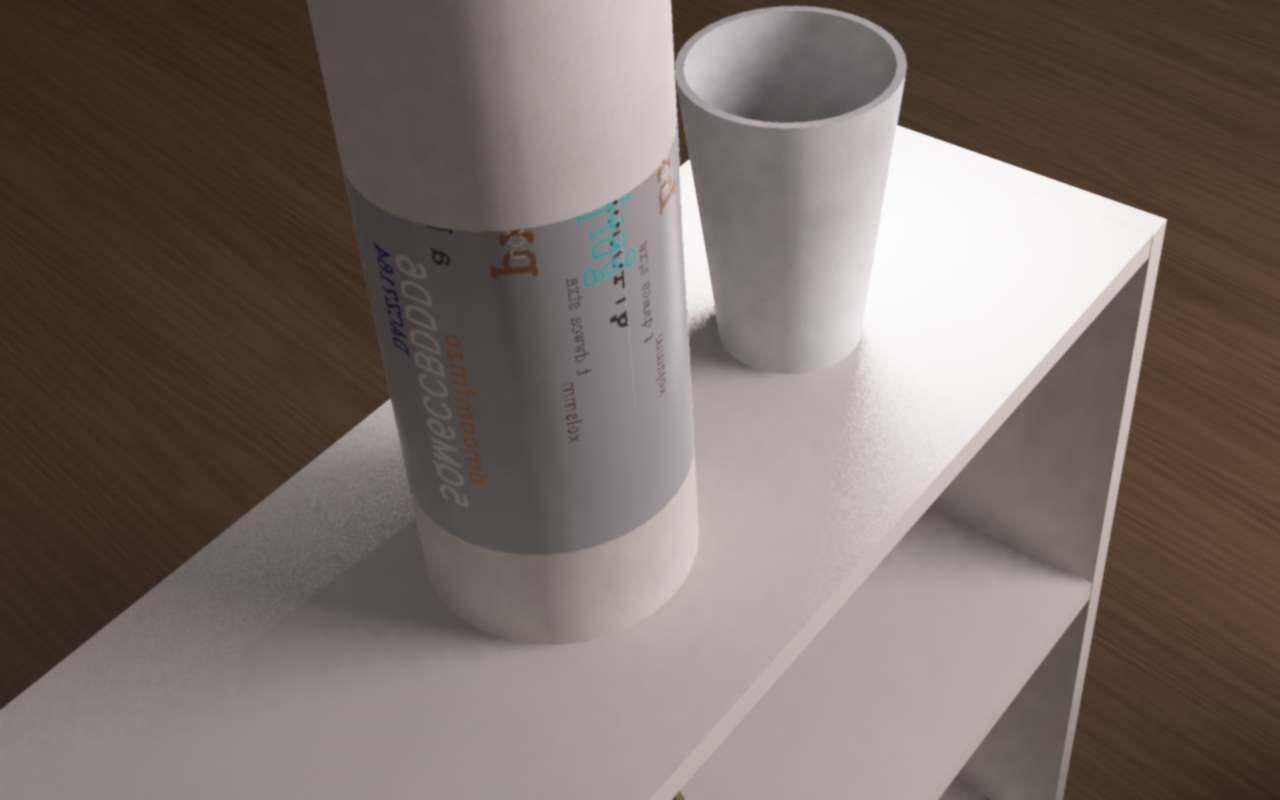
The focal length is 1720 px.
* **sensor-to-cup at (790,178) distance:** 54 cm.
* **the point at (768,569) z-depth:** 54 cm.
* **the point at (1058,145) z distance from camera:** 140 cm.
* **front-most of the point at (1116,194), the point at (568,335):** The point at (568,335).
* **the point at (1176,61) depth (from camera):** 149 cm.
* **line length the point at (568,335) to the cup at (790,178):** 13 cm.
